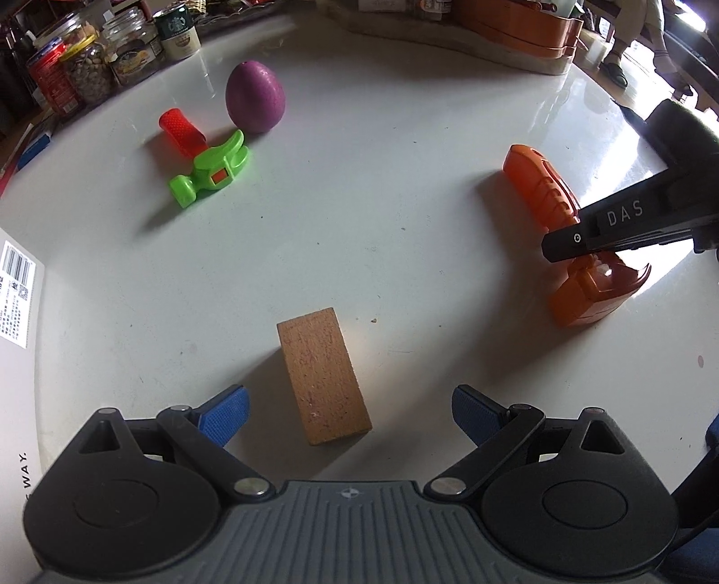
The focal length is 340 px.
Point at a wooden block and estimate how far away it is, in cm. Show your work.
Location: (321, 373)
Opposite edges: (303, 315), (341, 438)
Size in the image = √((341 − 303)² + (438 − 315)²) = 129 px
Actual size ≈ 5.9 cm
Depth = focal length × actual size ÷ size in the image = 340 × 5.9 ÷ 129 = 15.6 cm
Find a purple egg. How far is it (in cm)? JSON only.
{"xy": [255, 97], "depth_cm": 21.0}
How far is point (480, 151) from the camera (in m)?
0.24
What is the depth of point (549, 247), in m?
0.17
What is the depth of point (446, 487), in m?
0.06
